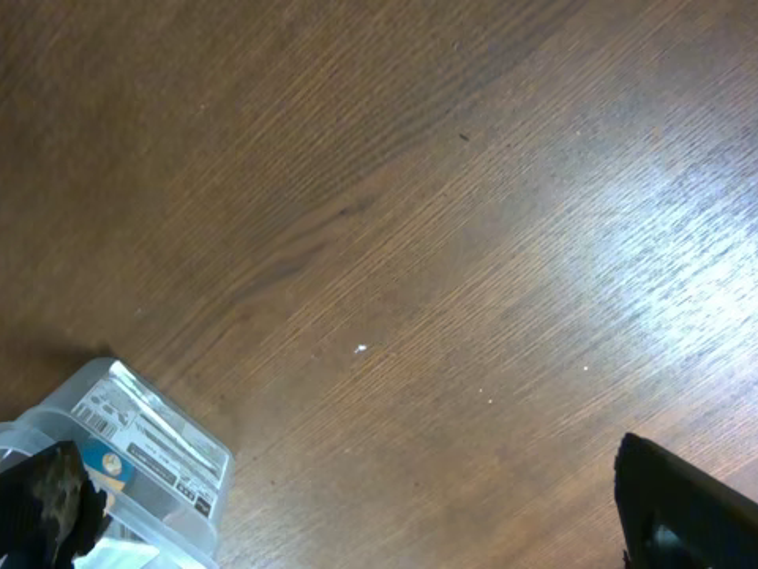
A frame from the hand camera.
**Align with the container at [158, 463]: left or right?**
From the hand's current position, the container is to the left.

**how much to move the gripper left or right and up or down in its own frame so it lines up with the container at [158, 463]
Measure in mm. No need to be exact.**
The sideways and vertical offset from the gripper's axis to the container at [158, 463] is 92mm left and 128mm down.

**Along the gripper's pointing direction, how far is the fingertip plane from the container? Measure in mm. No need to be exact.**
The along-axis distance from the fingertips to the container works out to 133mm.

